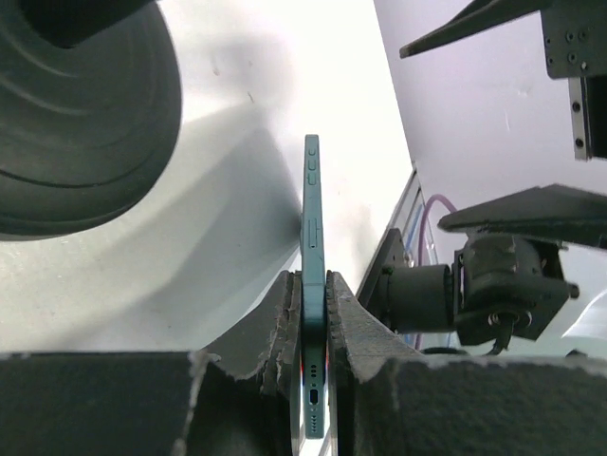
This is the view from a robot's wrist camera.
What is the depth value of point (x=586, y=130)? About 209mm
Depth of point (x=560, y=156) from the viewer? About 564mm
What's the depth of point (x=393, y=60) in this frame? About 587mm
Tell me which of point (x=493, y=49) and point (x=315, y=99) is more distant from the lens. Point (x=493, y=49)
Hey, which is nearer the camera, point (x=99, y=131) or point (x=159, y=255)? Point (x=99, y=131)
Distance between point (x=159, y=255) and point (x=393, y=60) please About 526mm
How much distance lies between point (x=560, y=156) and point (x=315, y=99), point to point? About 429mm
